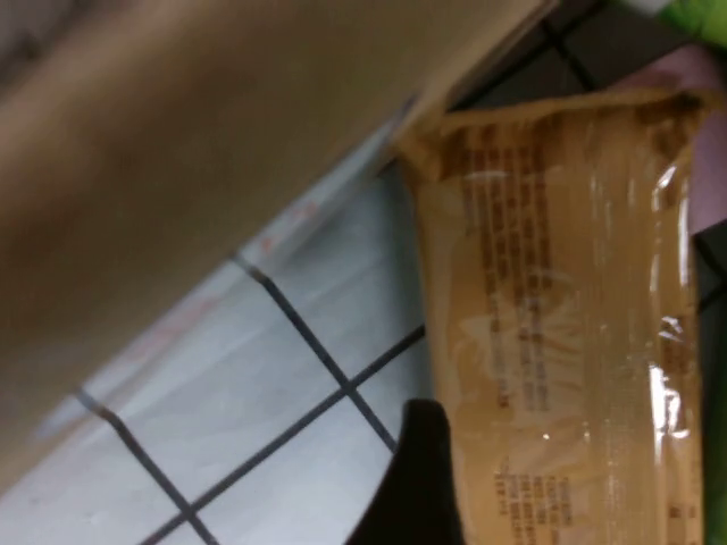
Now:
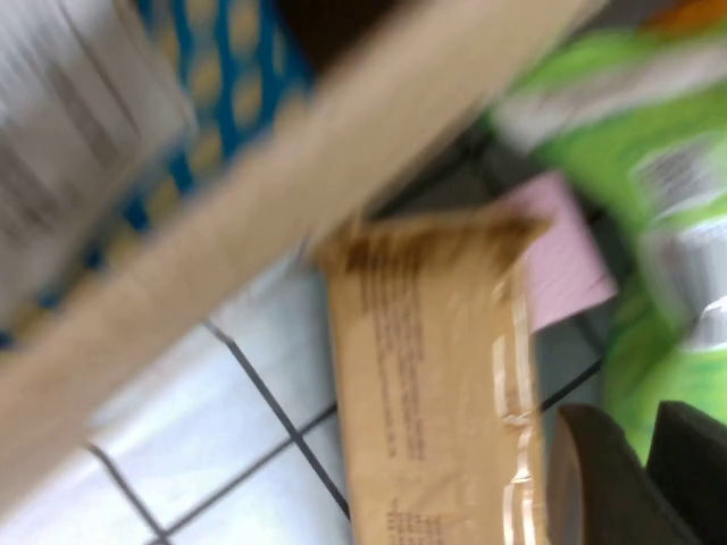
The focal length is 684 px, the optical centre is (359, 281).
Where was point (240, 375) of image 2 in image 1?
[277, 315]
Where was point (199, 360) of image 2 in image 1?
[225, 298]
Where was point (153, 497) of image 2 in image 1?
[177, 466]
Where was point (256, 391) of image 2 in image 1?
[297, 334]
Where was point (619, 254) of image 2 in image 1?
out of view
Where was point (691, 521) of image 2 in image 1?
on the gripper
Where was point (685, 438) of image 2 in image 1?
on the gripper
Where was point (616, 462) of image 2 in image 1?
on the gripper
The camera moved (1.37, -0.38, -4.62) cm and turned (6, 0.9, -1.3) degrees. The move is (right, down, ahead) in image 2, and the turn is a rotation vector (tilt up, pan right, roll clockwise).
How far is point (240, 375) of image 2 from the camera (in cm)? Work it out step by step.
In image 1: (277, 315)
Lens distortion: small
Corrected for the turn = (277, 315) rotated by (-6, -0.9, 1.3) degrees = (264, 386)
Shift in x = 264 − 240 = 24 px
Pixels from centre = 264 − 359 = -95 px
Depth = (focal length × move right − pixels from centre × move ahead) ÷ shift = (684 × 1.37 − (-95) × (-4.62)) ÷ 24 = (937.08 − 438.9) ÷ 24 = 498.18 ÷ 24 = 20.8 cm
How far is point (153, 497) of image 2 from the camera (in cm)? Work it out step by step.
In image 1: (177, 466)
Lens distortion: small
Corrected for the turn = (177, 466) rotated by (-6, -0.9, 1.3) degrees = (154, 542)
Shift in y = 542 − 497 = 45 px
Pixels from centre = 542 − 281 = 261 px
Depth = (focal length × move down − pixels from centre × move ahead) ÷ shift = (684 × (-0.38) − 261 × (-4.62)) ÷ 45 = (-259.92 − (-1205.82)) ÷ 45 = 945.9 ÷ 45 = 21.0 cm
